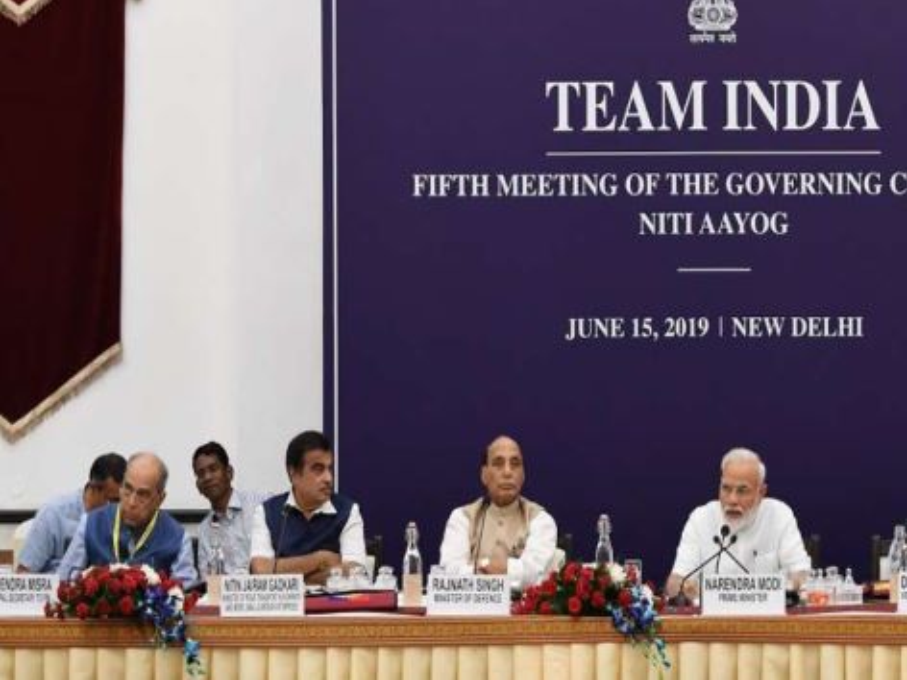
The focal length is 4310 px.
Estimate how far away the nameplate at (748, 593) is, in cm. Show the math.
Opposite edges: (700, 595), (786, 595)
Actual span across the view ≈ 22.0 cm
Span in the image = 786 - 700 = 86 px
Depth = focal length * actual span / span in the image = 4310 * 22.0 / 86 = 1102.6 cm
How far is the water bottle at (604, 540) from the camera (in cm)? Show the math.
Opposite edges: (604, 512), (604, 567)
Actual span across the view ≈ 15.1 cm
Span in the image = 567 - 512 = 55 px
Depth = focal length * actual span / span in the image = 4310 * 15.1 / 55 = 1183.3 cm
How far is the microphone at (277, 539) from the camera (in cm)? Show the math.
Opposite edges: (276, 496), (279, 572)
Actual span across the view ≈ 23.1 cm
Span in the image = sqrt((279 - 276)^2 + (572 - 496)^2) = 76 px
Depth = focal length * actual span / span in the image = 4310 * 23.1 / 76 = 1310.0 cm
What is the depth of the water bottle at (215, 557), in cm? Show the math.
Opposite edges: (214, 522), (214, 602)
Actual span across the view ≈ 25.4 cm
Span in the image = 602 - 522 = 80 px
Depth = focal length * actual span / span in the image = 4310 * 25.4 / 80 = 1368.4 cm
